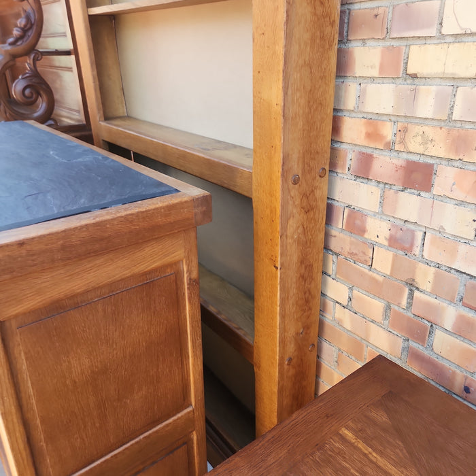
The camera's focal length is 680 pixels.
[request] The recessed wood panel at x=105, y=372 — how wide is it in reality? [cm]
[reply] roughly 36.8 cm
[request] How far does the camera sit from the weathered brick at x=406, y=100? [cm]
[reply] Maybe 152.1 cm.
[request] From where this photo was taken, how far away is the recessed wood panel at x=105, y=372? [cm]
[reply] The depth is 155.4 cm.
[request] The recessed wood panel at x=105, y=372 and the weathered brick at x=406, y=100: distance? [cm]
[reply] It's about 92.5 cm.
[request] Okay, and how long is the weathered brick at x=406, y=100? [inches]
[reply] Somewhere around 7.8 in.
